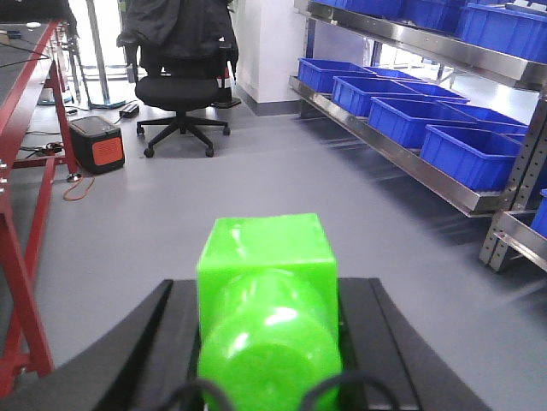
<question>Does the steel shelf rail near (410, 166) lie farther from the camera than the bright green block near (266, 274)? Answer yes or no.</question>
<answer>yes</answer>
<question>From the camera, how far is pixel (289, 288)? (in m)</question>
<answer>about 0.09 m</answer>
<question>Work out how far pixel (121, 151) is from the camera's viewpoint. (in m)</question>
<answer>about 2.43 m</answer>
